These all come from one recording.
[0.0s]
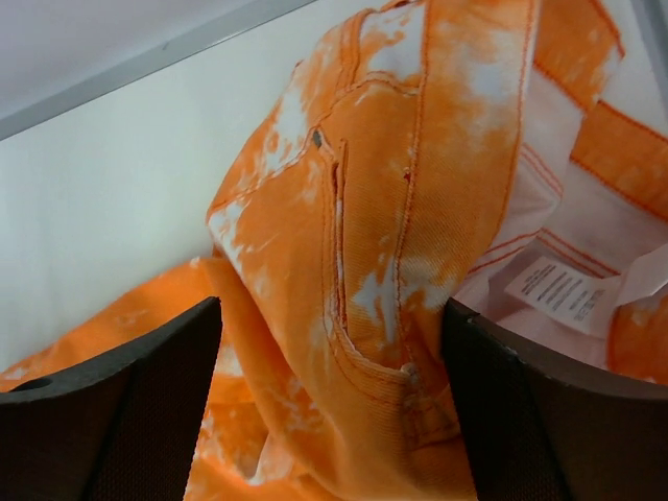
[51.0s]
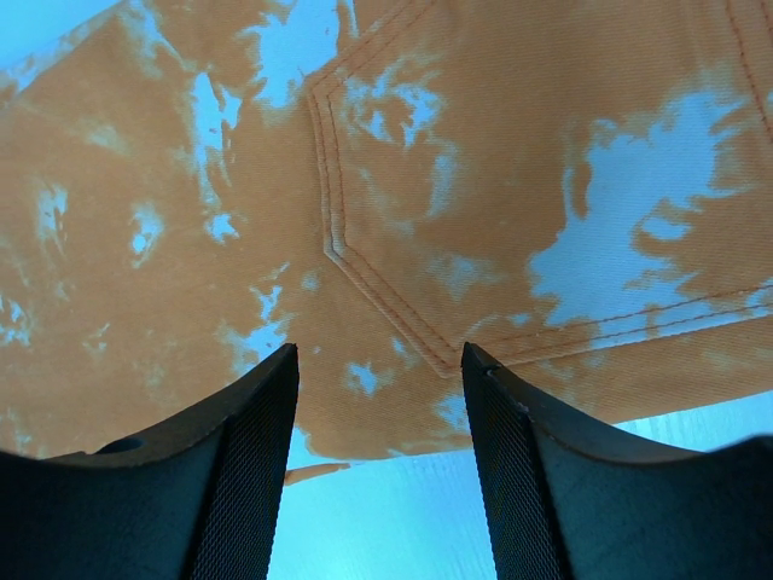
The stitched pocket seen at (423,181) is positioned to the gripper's right.
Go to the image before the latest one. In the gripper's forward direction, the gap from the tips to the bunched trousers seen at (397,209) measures 18 mm.
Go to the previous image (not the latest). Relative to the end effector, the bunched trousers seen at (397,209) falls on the right.
